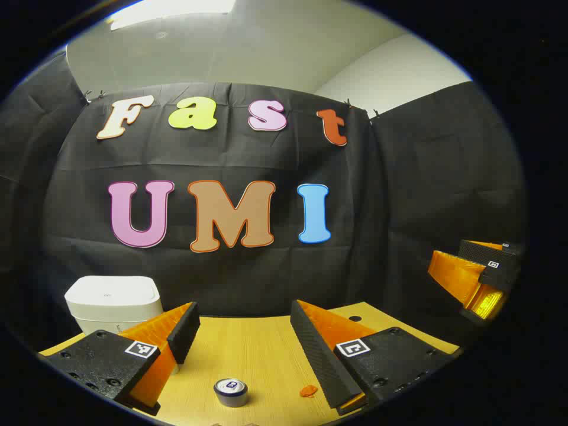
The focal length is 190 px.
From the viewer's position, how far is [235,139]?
0.714m

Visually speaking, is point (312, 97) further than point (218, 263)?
Yes

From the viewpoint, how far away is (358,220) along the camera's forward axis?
81.1cm

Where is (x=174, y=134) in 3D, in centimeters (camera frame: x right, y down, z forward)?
(-44.5, -39.0, 62.5)

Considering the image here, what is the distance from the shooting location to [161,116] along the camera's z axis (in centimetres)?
61.0

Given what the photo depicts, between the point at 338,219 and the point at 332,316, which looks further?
the point at 338,219

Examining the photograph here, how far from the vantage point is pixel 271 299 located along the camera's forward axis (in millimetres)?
709

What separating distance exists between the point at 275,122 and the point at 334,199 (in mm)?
471

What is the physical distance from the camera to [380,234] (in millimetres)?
816

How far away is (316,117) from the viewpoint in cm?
82.1

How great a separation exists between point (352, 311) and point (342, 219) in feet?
1.525

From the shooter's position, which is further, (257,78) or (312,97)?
(257,78)

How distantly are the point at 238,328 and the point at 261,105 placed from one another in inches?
43.03

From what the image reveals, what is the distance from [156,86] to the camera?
610mm

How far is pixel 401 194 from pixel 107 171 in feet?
4.274

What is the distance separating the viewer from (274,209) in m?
0.726

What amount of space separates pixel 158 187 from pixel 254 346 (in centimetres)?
72.8

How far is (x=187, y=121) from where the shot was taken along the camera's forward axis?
2.143 feet

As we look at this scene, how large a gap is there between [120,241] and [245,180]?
58.6 cm

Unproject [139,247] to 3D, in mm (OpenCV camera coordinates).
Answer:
(-544, 152, 549)

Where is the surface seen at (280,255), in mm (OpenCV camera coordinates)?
(-9, 193, 729)

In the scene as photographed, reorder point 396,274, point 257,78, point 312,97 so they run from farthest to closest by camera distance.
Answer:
point 257,78 → point 312,97 → point 396,274

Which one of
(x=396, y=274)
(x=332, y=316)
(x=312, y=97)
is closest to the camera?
(x=332, y=316)
